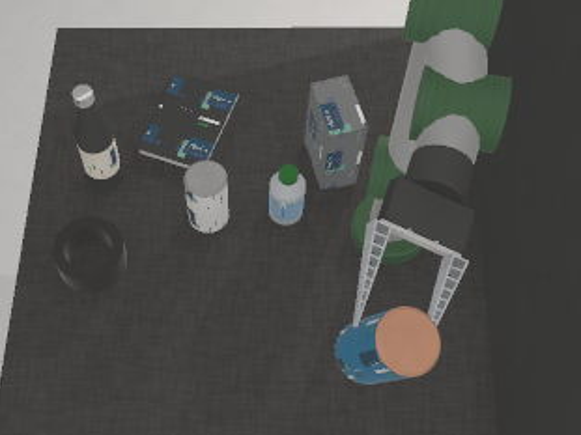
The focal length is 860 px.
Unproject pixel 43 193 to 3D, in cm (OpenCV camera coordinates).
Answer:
(-41.9, -4.3, 142.7)

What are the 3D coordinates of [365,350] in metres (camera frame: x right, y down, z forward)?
(0.078, 0.141, 0.923)

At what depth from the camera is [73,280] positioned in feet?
4.293

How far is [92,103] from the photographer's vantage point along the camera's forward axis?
4.127 feet

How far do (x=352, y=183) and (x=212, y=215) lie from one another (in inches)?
9.91

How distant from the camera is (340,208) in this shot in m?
1.436

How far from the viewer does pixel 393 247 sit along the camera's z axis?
1.365 metres

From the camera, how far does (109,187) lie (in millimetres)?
1425

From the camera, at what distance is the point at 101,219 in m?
1.352

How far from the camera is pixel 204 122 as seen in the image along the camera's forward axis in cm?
148.9

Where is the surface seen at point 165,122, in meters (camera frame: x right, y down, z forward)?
(-0.217, -0.165, 1.487)

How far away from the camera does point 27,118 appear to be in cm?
241.3

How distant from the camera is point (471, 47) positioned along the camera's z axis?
40.81 inches
